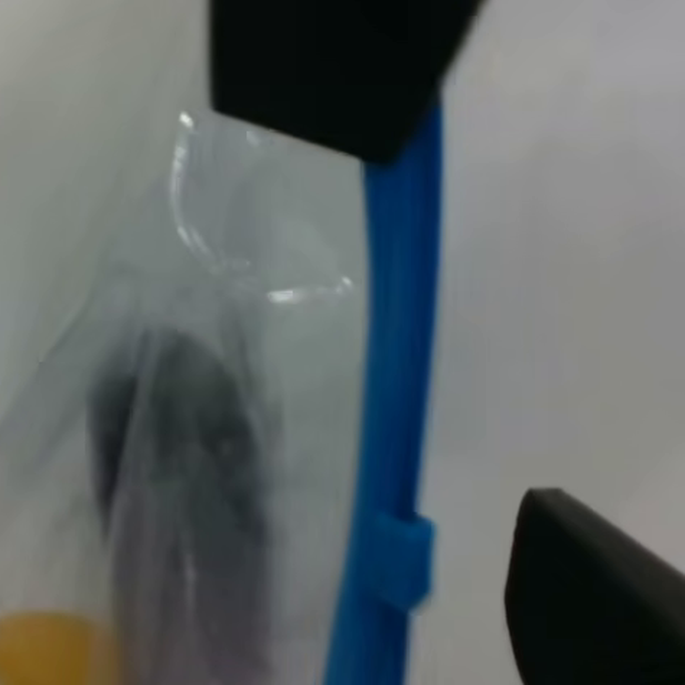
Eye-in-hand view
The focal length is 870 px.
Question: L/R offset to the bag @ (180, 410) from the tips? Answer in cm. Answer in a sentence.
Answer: Measured left/right from the fingertips, the bag @ (180, 410) sits 1.7 cm to the left.

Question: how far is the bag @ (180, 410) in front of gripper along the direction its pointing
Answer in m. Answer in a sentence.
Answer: Looking down the gripper's axis, the fingertips are behind the bag @ (180, 410) by 0.114 m.

